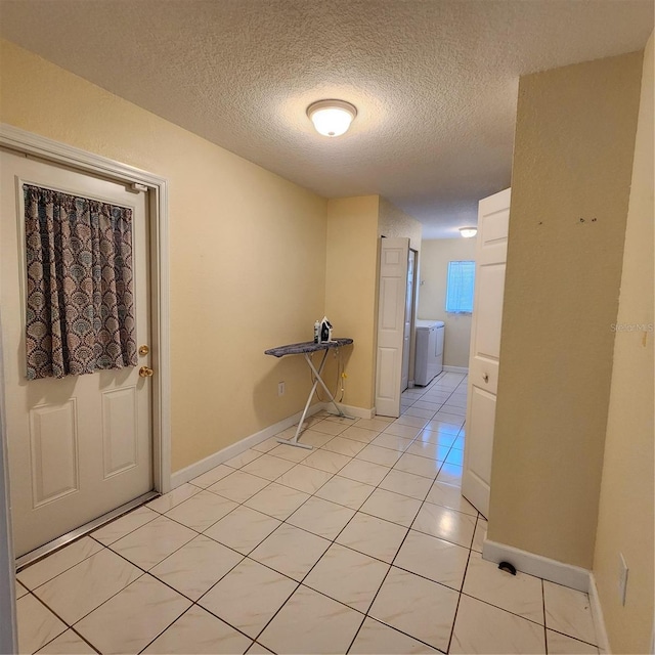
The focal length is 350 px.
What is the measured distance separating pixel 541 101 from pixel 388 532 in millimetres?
2376

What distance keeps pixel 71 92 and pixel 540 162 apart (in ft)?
7.67

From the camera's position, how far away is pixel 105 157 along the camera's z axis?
1931 millimetres

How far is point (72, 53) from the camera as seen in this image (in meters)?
1.62

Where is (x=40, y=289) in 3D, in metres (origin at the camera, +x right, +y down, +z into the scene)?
(-1.44, -0.19, 1.75)

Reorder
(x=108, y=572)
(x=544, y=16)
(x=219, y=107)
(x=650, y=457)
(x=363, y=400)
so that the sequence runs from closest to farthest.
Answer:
(x=650, y=457) < (x=544, y=16) < (x=108, y=572) < (x=219, y=107) < (x=363, y=400)

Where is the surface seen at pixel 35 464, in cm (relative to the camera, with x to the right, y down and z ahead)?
(-150, 70, 180)

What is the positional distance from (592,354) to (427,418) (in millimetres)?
2605

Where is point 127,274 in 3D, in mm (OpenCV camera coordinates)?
(-1210, -319, 2119)

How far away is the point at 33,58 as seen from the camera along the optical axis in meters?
1.63

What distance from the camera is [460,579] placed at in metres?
1.70

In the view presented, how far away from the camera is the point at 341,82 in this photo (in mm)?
1788

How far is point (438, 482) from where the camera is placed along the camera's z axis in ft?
8.52

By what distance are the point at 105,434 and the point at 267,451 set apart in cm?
132

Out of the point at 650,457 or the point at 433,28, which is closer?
the point at 650,457

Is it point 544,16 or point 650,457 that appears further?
point 544,16

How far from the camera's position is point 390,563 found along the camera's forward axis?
70.7 inches

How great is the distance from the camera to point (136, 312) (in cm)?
221

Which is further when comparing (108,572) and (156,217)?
(156,217)

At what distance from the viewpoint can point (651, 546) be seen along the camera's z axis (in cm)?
103

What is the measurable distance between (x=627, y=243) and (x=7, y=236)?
275cm

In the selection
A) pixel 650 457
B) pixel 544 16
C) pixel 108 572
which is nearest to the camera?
pixel 650 457

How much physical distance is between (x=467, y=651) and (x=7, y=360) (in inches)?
93.0
